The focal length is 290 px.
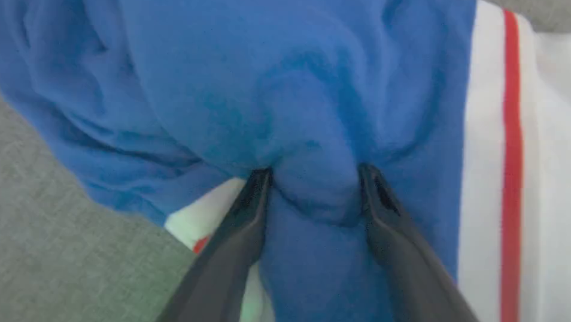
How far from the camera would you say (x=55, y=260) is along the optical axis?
10.2 centimetres

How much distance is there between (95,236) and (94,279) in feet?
0.047

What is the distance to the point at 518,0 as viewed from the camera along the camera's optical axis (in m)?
0.110

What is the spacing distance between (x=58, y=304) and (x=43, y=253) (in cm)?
1.8

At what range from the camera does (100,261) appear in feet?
0.336

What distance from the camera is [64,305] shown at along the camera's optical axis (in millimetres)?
100

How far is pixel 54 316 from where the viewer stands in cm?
10.0

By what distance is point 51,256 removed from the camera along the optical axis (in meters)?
0.102

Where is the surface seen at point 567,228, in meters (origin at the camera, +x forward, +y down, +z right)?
(0.090, 0.023, 0.095)

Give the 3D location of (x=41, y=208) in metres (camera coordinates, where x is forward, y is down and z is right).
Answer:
(0.104, 0.016, -0.084)

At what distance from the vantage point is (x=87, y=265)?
0.102m

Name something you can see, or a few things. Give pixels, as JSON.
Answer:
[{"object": "garment", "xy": [211, 69]}]

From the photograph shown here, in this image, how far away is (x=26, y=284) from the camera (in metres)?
0.101
